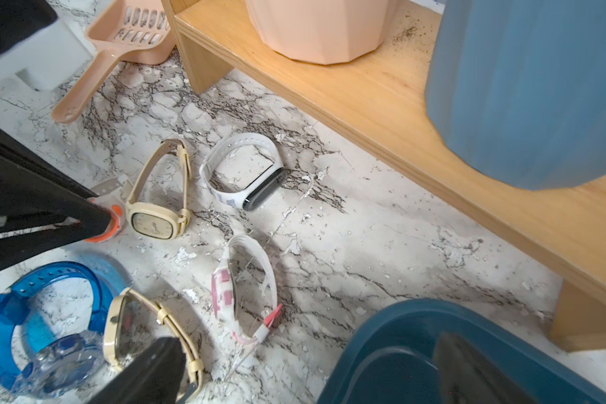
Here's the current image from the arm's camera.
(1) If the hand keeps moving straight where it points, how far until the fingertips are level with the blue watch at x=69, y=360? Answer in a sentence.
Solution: Looking down the gripper's axis, the fingertips are behind the blue watch at x=69, y=360 by 1.5 inches.
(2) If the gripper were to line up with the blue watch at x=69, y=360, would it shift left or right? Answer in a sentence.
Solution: To grasp the blue watch at x=69, y=360, the jaws have to slide left.
